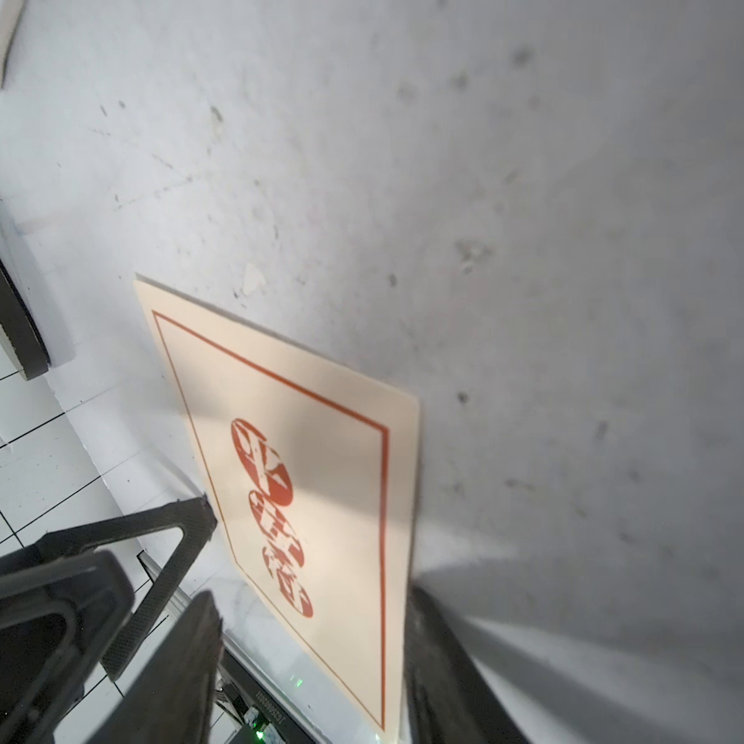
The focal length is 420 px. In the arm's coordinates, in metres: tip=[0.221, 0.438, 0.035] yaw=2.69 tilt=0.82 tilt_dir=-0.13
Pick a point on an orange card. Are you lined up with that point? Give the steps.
Orange card: pixel (302, 432)
Going straight down, the gripper lands at: (363, 556)
Offset right in the picture ≈ -0.022 m
Offset up in the picture ≈ 0.026 m
Picture right, in the arm's axes = (cos(yaw), sin(yaw)) = (cos(2.69), sin(2.69)) = (-0.900, 0.436)
Picture up, in the arm's axes = (-sin(yaw), cos(yaw)) = (-0.436, -0.900)
Move = offset right × picture right + offset up × picture up = -0.022 × (-0.900, 0.436) + 0.026 × (-0.436, -0.900) = (0.008, -0.033) m
Goal = tip + move = (0.221, 0.438) + (0.008, -0.033) = (0.229, 0.405) m
Distance to move = √(0.008² + (-0.033)²) = 0.034 m
Lined up (within 0.02 m)? 0.034 ≥ 0.02, so no
